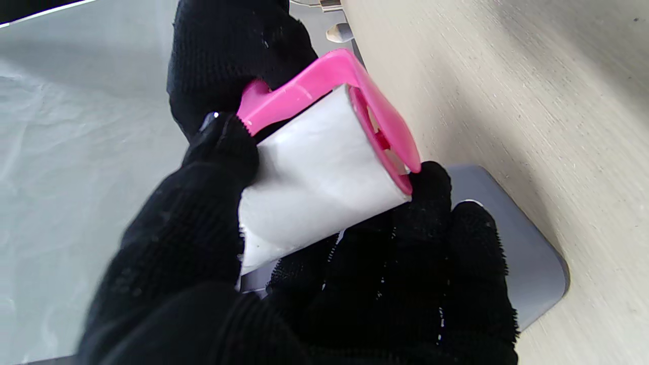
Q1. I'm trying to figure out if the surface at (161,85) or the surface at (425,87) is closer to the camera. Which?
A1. surface at (425,87)

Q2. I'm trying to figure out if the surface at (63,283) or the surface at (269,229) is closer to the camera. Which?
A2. surface at (269,229)

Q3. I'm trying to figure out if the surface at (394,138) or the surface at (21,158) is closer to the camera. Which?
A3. surface at (394,138)

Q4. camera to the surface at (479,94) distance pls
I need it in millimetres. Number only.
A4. 267

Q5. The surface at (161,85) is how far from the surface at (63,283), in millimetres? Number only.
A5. 525

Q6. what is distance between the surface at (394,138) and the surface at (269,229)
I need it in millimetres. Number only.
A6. 58

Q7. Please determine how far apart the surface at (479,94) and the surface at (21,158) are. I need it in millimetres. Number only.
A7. 885

